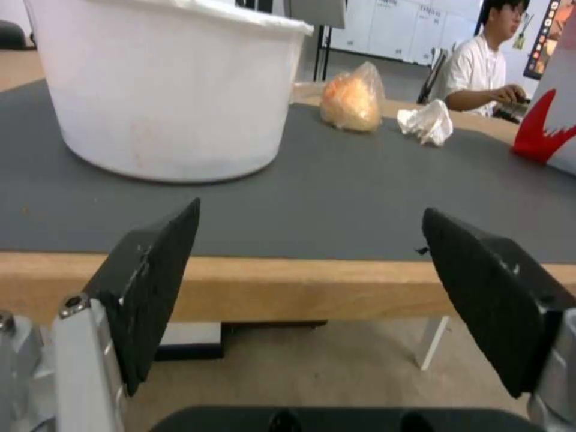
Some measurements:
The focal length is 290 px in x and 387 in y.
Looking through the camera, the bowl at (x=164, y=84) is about 18 centimeters away.
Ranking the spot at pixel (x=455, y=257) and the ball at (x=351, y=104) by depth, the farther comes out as the ball at (x=351, y=104).
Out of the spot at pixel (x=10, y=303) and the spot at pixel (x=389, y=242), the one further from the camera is the spot at pixel (x=389, y=242).
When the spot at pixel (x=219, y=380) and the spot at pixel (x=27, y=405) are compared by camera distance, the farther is the spot at pixel (x=219, y=380).
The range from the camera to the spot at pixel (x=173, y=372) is 99 centimeters.
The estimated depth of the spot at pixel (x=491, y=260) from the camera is 9 centimeters.
